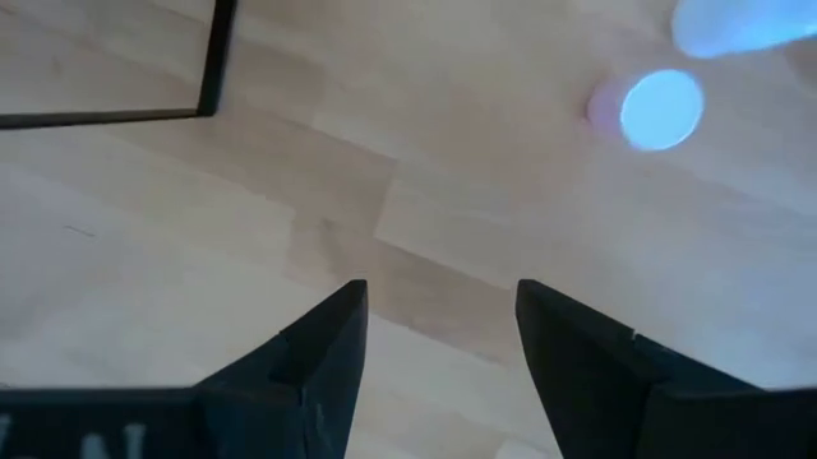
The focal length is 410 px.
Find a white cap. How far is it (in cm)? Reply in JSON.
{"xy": [645, 107], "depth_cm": 14.5}
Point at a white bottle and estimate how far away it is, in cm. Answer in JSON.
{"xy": [721, 27], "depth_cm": 15.6}
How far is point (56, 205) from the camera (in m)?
0.284
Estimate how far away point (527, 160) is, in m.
0.217
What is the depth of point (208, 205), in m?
0.261
